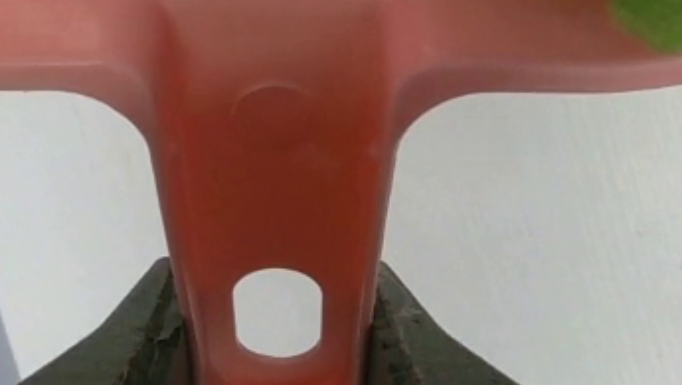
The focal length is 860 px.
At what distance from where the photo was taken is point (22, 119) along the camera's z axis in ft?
1.814

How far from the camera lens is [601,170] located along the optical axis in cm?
40.7

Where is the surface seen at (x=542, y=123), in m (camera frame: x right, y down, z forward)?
(0.098, -0.033, 0.414)

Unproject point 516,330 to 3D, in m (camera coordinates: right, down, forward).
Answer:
(0.090, 0.070, 0.437)

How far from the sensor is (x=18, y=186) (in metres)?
0.566

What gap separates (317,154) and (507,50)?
23 mm

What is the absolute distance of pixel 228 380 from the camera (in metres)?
0.120

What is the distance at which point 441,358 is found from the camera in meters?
0.098

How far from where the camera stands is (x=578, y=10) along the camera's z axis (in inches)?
3.32

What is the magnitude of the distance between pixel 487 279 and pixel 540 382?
0.057m

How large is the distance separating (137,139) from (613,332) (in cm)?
29.0

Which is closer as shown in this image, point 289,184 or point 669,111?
point 289,184

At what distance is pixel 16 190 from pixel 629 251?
0.386 metres

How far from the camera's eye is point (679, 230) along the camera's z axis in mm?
397

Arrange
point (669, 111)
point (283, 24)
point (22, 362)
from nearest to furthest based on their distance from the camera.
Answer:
point (283, 24)
point (669, 111)
point (22, 362)

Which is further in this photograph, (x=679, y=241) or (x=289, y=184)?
(x=679, y=241)

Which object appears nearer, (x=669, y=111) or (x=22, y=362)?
(x=669, y=111)

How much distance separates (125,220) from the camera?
531 millimetres

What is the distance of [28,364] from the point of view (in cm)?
59.0

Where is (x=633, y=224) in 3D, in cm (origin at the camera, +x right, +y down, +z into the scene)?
(13.7, 1.5, 40.5)

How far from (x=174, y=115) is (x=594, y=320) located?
36.8cm

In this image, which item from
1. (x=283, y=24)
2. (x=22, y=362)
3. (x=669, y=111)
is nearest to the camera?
(x=283, y=24)

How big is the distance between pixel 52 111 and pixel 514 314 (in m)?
0.313
